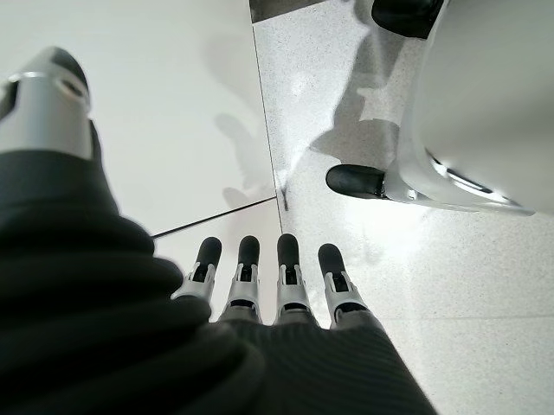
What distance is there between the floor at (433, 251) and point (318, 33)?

Approximately 0.501m.

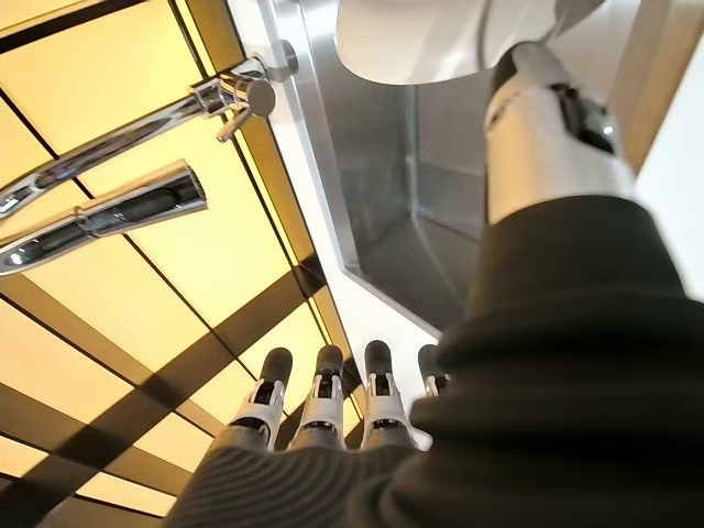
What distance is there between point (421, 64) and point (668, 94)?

Approximately 0.143m.

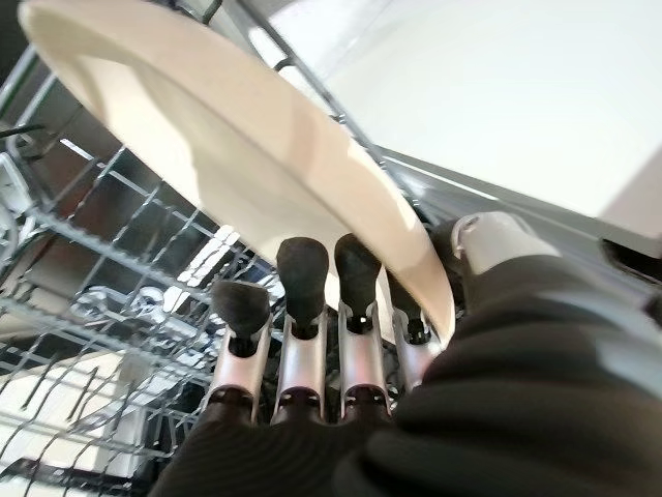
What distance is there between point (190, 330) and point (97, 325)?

Approximately 0.082m.

